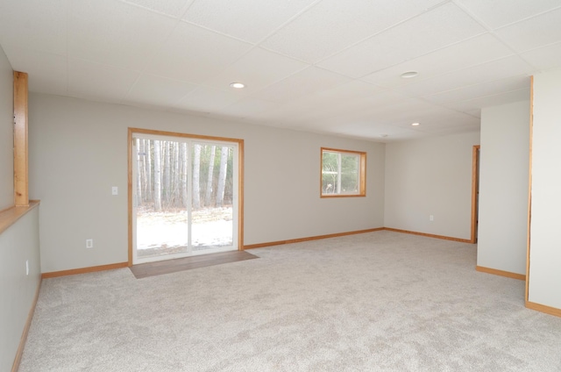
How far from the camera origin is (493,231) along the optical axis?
406 cm

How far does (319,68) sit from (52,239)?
12.4 feet

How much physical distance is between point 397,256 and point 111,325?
410cm

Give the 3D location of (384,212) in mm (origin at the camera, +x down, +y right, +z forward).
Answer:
(685, 2660, 7812)

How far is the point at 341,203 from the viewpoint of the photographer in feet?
22.5

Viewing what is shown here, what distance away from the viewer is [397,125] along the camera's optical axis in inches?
214

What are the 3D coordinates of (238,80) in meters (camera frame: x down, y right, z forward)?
(-1.09, -0.43, 3.14)

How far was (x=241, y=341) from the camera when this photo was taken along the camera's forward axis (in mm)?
2293

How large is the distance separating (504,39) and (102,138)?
4457 mm

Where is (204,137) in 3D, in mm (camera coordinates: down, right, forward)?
(-791, -1232, 4957)

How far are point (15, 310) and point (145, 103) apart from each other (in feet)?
9.29

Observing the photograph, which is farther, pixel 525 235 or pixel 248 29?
pixel 525 235

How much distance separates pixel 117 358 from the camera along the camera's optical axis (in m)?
2.07

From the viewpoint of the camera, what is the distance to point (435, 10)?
73.0 inches

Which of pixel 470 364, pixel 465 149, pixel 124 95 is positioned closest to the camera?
pixel 470 364

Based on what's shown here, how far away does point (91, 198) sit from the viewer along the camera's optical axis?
4051 mm

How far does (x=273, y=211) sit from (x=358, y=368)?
3.92m

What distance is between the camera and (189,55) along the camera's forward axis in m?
2.54

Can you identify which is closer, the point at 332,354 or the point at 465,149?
the point at 332,354

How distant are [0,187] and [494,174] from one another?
5.25 metres

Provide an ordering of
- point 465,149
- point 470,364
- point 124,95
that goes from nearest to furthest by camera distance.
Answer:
1. point 470,364
2. point 124,95
3. point 465,149

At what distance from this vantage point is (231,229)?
5.43m

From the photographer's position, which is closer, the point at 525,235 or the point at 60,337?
the point at 60,337
